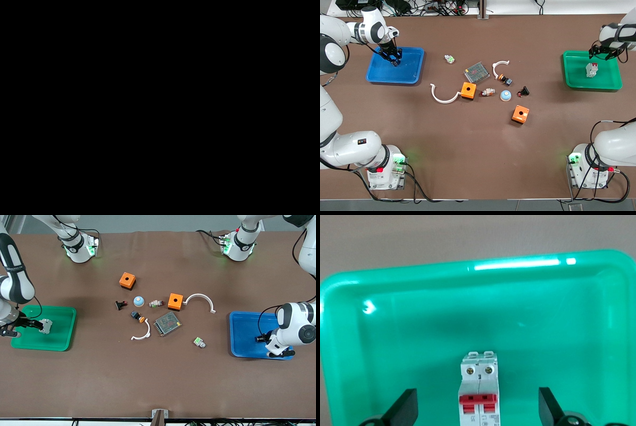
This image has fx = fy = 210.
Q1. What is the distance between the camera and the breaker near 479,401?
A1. 17.8 centimetres.

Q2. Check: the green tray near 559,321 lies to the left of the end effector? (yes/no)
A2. No.

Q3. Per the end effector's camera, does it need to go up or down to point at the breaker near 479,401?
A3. Down.

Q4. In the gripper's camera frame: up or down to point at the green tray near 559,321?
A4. Up.

